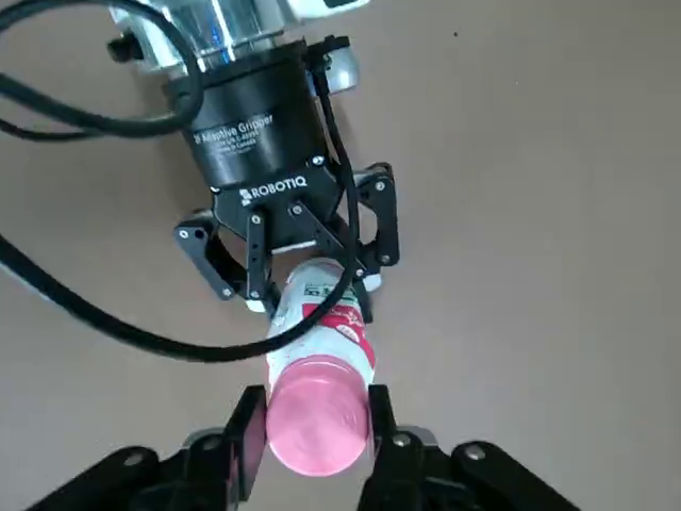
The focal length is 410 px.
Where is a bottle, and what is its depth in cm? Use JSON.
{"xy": [320, 373], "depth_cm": 14.1}
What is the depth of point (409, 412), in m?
0.37
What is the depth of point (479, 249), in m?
0.37
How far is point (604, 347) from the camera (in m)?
0.39
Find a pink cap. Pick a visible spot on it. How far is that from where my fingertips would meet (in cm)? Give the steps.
Where the fingertips would meet: pixel (319, 401), depth: about 15.6 cm
Pink cap: pixel (317, 410), depth: about 13.6 cm
Ahead = object depth - fingertip depth = 13.6 - 15.6 = -2.0 cm
Right of the fingertips: about 0.0 cm
Down from the fingertips: about -0.4 cm
Distance = sqrt(ahead^2 + right^2 + down^2) = sqrt((-2.0)^2 + 0.0^2 + (-0.4)^2) = 2.0 cm
